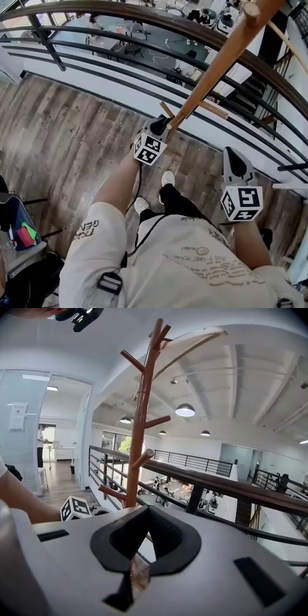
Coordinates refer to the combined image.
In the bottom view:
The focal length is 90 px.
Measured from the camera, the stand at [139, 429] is 220 mm away.
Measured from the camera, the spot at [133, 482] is 240 mm away.
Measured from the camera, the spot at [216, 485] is 419 mm away.
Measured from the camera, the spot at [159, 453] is 7343 mm away.
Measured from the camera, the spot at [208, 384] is 2369 mm away.
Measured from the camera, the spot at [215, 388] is 2458 mm away.
